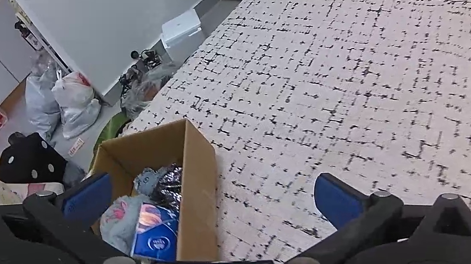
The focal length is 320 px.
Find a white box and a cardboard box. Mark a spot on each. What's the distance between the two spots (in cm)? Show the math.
White box: pixel (183, 35), depth: about 143.0 cm
Cardboard box: pixel (164, 152), depth: about 44.5 cm
Gap in the image plane: about 37.7 cm
Depth gap = 143.0 - 44.5 = 98.5 cm
Total distance = sqrt(gap in the image plane^2 + depth gap^2) = sqrt(37.7^2 + 98.5^2) = 105.5 cm
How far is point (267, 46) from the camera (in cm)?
57.2
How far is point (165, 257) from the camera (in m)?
0.313
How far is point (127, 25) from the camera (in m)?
1.500
